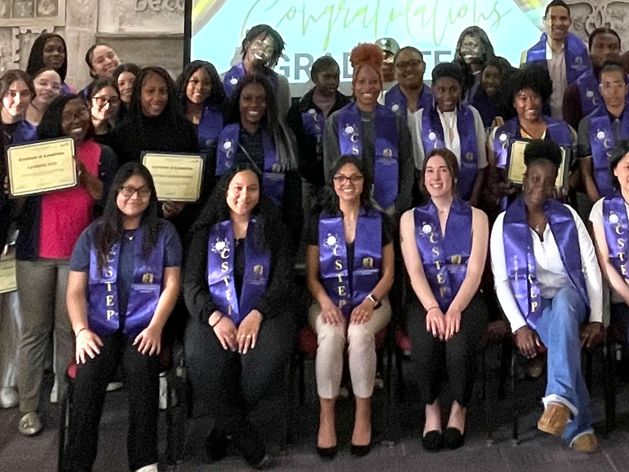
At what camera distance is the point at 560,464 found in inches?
122

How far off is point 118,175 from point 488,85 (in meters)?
1.98

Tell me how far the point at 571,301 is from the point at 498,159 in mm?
956

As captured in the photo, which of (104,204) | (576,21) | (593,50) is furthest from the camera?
(576,21)

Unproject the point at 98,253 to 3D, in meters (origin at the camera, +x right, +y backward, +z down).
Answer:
(-0.72, -3.29, 0.06)

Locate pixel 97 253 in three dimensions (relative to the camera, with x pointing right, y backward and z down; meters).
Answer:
(-0.72, -3.29, 0.06)

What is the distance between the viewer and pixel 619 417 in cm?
355

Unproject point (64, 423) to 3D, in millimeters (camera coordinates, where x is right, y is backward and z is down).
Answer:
(-815, -3232, 626)

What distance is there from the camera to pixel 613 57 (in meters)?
4.61

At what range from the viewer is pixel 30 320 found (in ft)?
12.4

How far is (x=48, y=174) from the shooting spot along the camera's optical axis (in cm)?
345

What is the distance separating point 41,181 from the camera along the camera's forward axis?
344cm

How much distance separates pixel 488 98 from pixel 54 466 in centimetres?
256

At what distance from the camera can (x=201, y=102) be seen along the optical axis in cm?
413

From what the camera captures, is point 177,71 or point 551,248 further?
point 177,71

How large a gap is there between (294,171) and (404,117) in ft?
1.95

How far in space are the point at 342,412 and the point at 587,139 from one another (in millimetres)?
1592

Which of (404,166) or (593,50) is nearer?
(404,166)

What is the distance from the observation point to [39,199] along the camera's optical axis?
3695 millimetres

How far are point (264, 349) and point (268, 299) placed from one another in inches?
7.2

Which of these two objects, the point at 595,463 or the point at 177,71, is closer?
the point at 595,463

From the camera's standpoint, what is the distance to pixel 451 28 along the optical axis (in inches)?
266

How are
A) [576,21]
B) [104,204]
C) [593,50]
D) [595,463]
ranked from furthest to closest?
1. [576,21]
2. [593,50]
3. [104,204]
4. [595,463]
